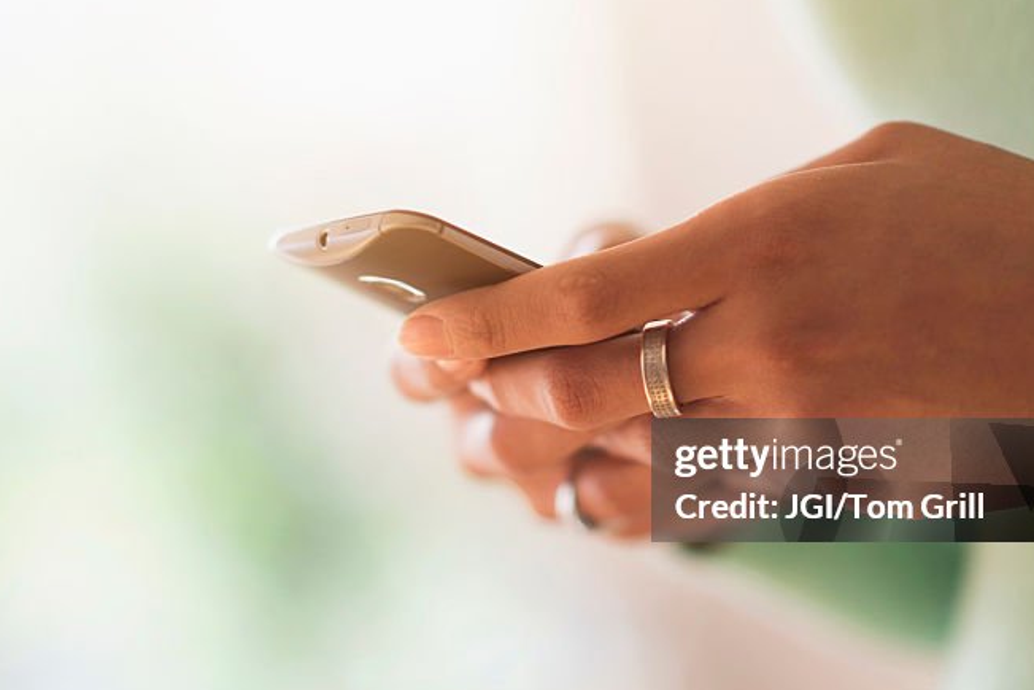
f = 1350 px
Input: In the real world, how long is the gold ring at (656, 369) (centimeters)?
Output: 2.1 centimeters
